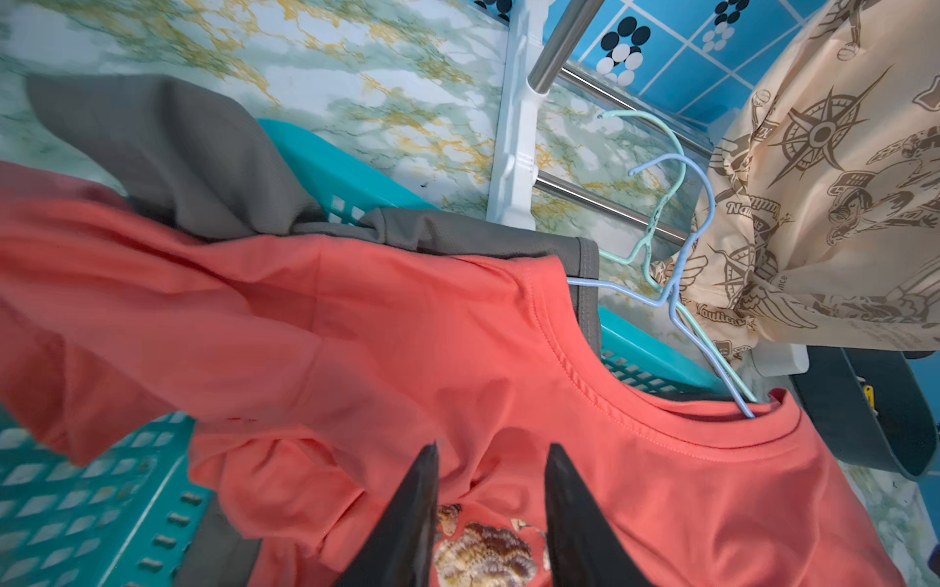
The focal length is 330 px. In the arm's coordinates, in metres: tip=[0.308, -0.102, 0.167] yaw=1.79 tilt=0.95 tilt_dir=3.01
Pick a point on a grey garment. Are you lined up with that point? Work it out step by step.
Grey garment: at (168, 151)
Where the gripper would land if lowered straight down: (388, 439)
Gap right in the image ≈ -0.107 m
Gap up in the image ≈ 0.093 m
Image right, in the arm's axes = (cos(yaw), sin(yaw)) = (cos(1.79), sin(1.79)) = (-0.217, 0.976)
Image up, in the arm's axes = (-sin(yaw), cos(yaw)) = (-0.976, -0.217)
Move = gap right × image right + gap up × image up = -0.107 × (-0.217, 0.976) + 0.093 × (-0.976, -0.217) = (-0.068, -0.125) m
Target = tip + move = (0.308, -0.102) + (-0.068, -0.125) = (0.240, -0.227) m
Length of the move = √((-0.068)² + (-0.125)²) = 0.142 m
Lined up (within 0.02 m)? 0.142 ≥ 0.02, so no
